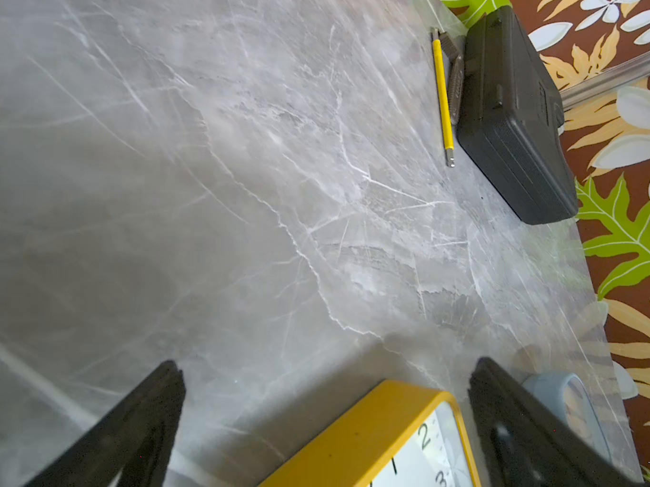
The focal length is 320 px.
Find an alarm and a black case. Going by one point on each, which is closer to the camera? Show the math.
Alarm: pixel (395, 442), depth ≈ 15.2 cm
Black case: pixel (510, 119), depth ≈ 33.3 cm
Depths: 15.2 < 33.3
Answer: alarm
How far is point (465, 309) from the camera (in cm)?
29.9
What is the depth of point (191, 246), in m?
0.154
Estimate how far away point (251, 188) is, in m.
0.183
